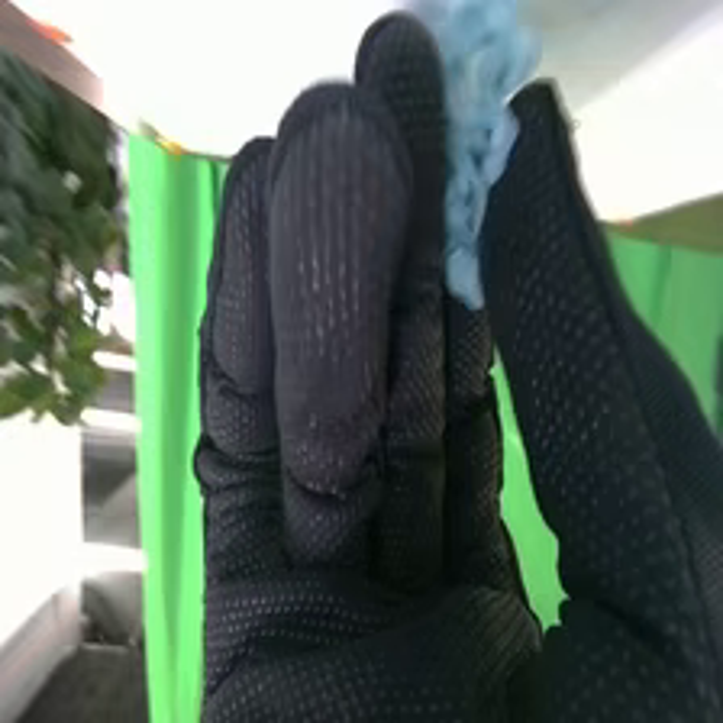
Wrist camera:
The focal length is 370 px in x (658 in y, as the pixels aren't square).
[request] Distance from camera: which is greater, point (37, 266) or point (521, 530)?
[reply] point (37, 266)
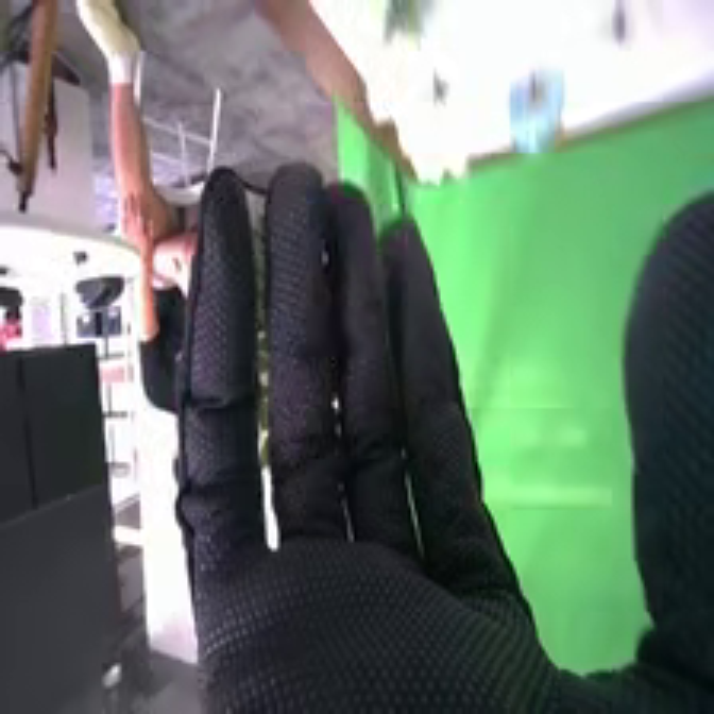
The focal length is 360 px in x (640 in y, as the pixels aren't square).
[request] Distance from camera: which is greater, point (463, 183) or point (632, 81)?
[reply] point (463, 183)
